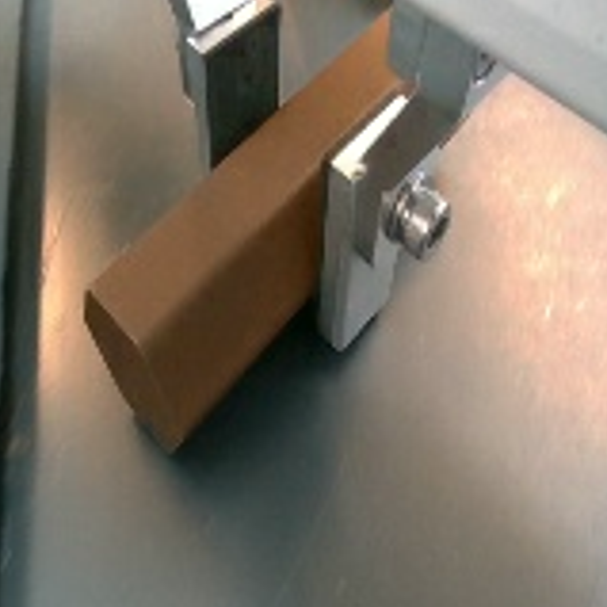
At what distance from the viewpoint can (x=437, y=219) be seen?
0.12 m

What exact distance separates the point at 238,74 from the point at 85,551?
90mm

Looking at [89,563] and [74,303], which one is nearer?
[89,563]

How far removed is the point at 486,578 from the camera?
117mm

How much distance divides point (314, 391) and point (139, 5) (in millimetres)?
142

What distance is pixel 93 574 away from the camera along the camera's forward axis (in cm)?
11.7

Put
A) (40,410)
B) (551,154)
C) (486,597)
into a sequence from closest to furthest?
(486,597), (40,410), (551,154)

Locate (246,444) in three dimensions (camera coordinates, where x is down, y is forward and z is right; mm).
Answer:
(24, 132, -13)

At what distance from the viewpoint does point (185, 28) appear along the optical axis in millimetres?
140

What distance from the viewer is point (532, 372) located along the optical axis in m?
0.14

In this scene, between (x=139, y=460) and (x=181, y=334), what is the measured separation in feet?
0.09

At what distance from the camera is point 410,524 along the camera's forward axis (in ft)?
0.40

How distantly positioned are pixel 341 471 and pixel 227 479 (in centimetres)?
2.5

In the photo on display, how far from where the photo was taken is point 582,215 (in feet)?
0.54

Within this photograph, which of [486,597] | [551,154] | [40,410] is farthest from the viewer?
[551,154]

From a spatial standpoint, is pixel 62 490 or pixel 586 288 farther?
pixel 586 288

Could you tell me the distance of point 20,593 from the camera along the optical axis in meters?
0.12

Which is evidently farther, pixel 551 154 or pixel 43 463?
pixel 551 154

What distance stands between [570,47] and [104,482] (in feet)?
0.35

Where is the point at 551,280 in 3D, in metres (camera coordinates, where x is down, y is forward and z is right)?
(-0.004, 0.155, 0.062)

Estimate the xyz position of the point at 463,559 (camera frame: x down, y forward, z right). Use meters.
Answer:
(0.039, 0.119, 0.032)

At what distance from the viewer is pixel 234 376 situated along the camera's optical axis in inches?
5.33

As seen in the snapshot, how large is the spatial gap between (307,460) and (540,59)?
0.263 ft
